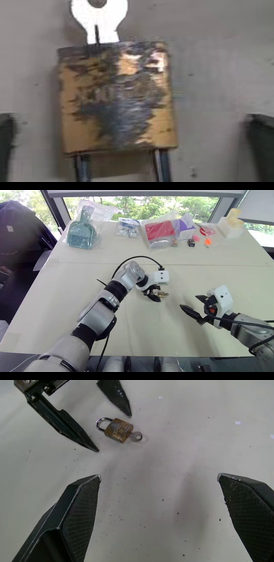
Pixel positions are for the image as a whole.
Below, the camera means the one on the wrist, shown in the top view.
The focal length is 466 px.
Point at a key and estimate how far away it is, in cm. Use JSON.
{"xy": [98, 11], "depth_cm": 10.1}
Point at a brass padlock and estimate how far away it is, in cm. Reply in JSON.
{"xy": [115, 114], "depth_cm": 9.1}
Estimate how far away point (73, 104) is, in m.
0.092
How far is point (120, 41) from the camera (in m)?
0.104
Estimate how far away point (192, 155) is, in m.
0.100
